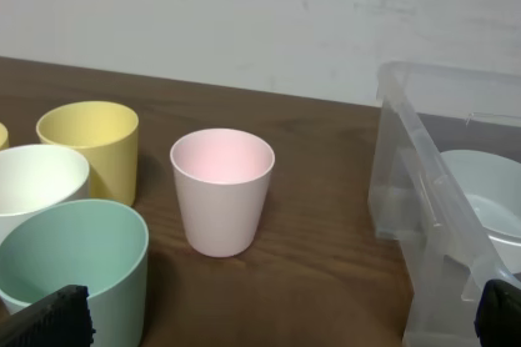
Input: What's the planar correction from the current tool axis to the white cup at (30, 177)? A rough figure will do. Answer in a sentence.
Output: To line the gripper up with the white cup at (30, 177) in its own frame, it should move 7 inches left and 3 inches down.
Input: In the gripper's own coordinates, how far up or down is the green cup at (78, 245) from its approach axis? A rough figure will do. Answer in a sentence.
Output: For the arm to point straight at the green cup at (78, 245), its up/down shift in the gripper's frame is 3 inches down.
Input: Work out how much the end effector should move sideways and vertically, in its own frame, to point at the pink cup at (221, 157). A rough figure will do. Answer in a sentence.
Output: The sideways and vertical offset from the gripper's axis to the pink cup at (221, 157) is 2 inches left and 3 inches down.
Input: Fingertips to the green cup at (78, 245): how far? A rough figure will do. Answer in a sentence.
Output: From the end effector fingertips to the green cup at (78, 245) it is 8 inches.
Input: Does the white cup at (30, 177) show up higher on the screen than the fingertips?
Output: Yes.
